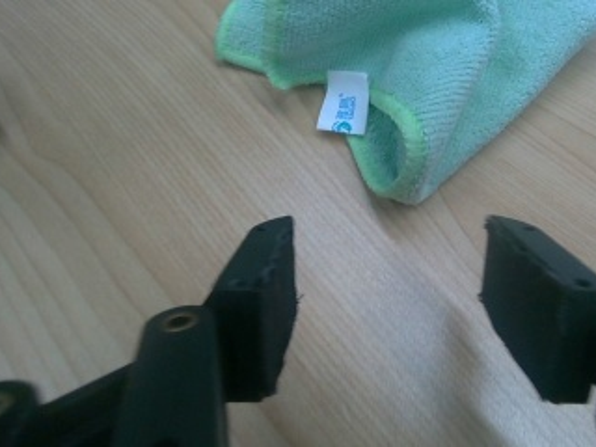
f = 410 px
Report the depth value at the white tag.

~171 millimeters

will need to grip the white tag, how wide is it

~19 millimeters

